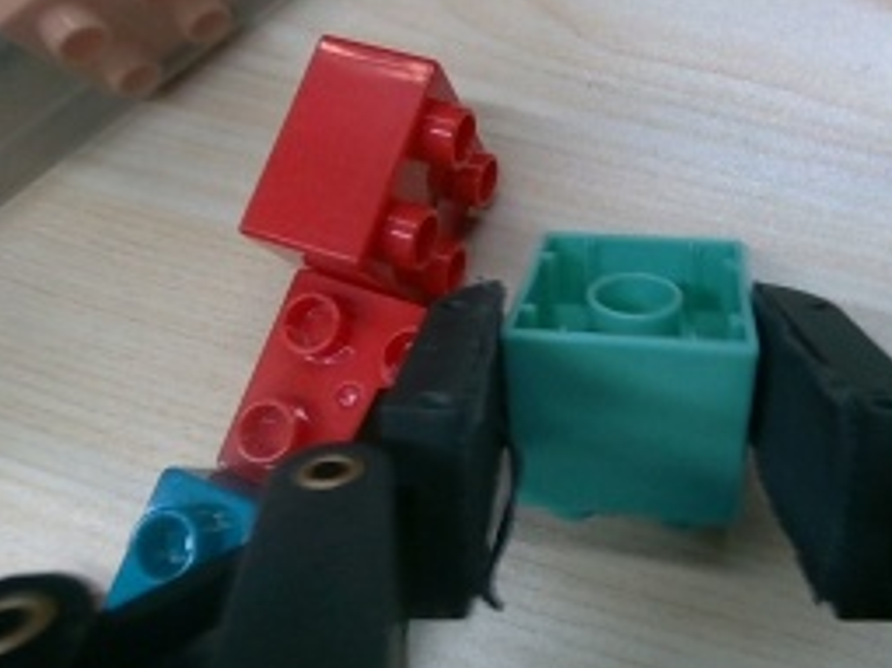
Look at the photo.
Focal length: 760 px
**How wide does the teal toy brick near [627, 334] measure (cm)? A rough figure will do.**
3

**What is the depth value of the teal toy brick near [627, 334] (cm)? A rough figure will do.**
9

